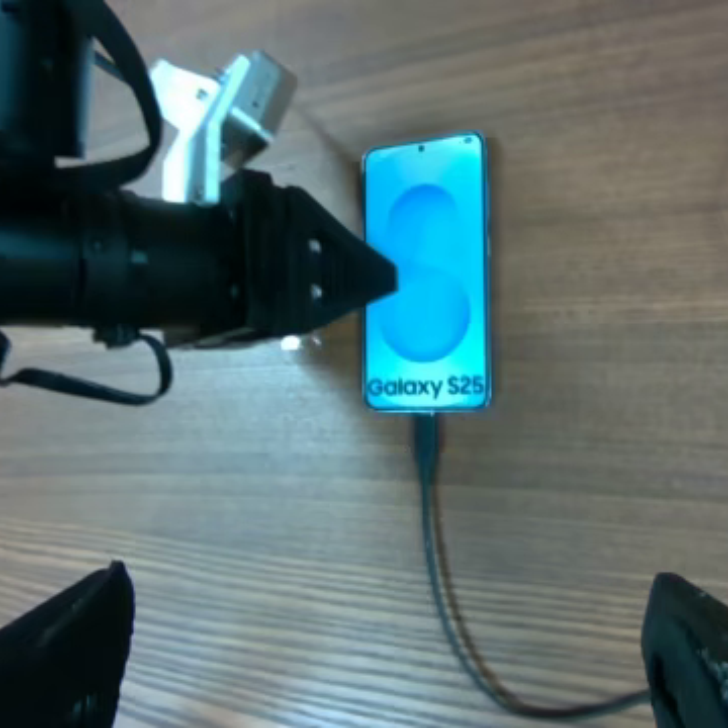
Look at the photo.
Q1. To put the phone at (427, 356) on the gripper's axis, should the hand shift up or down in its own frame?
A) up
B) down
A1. B) down

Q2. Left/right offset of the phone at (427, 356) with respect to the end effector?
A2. Right by 0.019 m

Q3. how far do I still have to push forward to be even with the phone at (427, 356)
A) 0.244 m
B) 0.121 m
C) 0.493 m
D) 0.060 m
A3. A) 0.244 m

